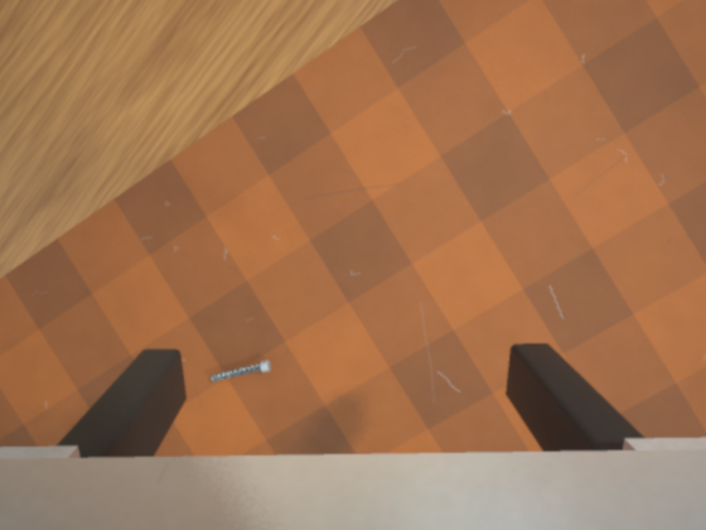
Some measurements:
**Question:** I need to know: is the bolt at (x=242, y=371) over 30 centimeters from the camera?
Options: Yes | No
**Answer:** No

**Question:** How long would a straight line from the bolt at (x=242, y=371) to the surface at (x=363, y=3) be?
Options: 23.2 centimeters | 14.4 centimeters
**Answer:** 14.4 centimeters

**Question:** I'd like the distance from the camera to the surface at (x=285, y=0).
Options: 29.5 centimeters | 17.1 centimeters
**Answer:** 17.1 centimeters

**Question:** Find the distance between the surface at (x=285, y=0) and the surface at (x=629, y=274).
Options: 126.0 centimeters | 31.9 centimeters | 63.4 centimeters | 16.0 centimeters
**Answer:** 16.0 centimeters

